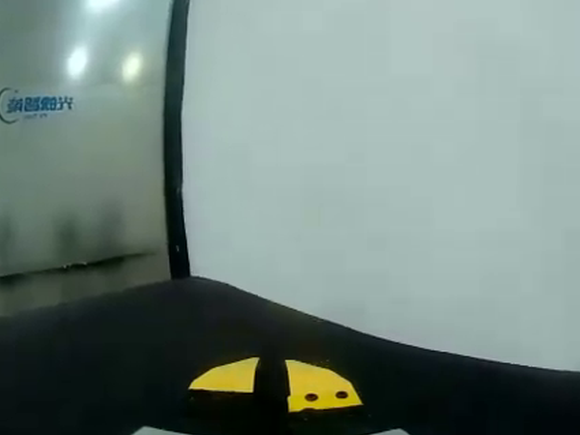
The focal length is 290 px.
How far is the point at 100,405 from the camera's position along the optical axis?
0.793 feet

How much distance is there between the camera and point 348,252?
485 mm

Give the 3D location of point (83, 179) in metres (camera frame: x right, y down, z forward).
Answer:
(-0.565, -0.112, 0.644)

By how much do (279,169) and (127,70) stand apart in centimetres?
60.5

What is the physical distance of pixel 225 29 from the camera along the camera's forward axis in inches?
25.21

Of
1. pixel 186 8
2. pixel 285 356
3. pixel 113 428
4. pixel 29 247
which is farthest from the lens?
pixel 186 8

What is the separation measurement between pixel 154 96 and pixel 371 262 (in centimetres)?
79.0

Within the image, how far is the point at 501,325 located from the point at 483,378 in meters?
0.082

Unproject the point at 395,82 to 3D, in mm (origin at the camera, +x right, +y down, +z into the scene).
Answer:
(163, -209, 390)

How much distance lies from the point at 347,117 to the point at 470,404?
459mm

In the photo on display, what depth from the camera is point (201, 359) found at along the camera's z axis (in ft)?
1.262

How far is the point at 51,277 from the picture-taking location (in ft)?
1.896

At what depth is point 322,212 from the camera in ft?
1.681

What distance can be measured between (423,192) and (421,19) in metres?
0.277

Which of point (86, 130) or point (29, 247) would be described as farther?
point (86, 130)

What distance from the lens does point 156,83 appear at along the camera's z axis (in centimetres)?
77.8

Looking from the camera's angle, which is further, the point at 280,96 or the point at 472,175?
the point at 280,96

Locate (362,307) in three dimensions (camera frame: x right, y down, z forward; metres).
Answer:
(0.127, 0.156, 0.475)

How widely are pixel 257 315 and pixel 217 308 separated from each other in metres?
0.096

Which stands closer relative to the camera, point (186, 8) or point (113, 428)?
point (113, 428)

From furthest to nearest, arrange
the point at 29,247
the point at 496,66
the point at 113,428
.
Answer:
1. the point at 29,247
2. the point at 496,66
3. the point at 113,428

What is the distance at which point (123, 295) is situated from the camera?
627mm

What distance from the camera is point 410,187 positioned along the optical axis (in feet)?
1.311
